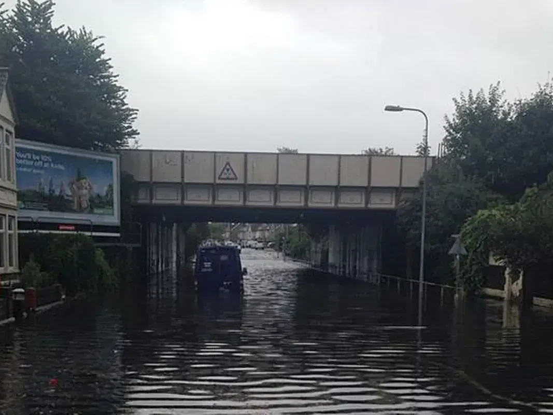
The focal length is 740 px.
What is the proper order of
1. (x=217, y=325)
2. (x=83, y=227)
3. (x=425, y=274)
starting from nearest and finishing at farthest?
(x=217, y=325), (x=83, y=227), (x=425, y=274)

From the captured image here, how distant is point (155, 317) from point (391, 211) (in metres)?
26.7

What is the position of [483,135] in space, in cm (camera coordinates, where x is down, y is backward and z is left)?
(-437, -4499, -1250)

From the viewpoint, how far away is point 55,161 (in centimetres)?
3724

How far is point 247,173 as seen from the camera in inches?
1770

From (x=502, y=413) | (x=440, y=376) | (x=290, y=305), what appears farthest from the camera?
(x=290, y=305)

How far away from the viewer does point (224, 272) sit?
37.1 m

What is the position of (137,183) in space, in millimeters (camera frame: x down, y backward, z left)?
(-1432, -45016, 8437)

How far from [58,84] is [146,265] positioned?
1813cm

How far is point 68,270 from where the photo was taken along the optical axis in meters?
32.0

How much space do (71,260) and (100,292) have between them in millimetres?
4435

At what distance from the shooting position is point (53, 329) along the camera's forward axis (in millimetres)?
19695

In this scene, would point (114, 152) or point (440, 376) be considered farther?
point (114, 152)

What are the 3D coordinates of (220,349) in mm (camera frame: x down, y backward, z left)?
(3085, -16145, 1230)

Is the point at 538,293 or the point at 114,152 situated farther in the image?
the point at 114,152

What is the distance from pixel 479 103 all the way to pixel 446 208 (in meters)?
8.50

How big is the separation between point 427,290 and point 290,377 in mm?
31648

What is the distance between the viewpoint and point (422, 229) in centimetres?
3158

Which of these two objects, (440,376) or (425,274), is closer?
(440,376)

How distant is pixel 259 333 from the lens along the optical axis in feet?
63.3

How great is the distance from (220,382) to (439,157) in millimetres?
38067

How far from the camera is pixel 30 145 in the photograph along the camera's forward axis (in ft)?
117

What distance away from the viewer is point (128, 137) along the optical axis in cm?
4751
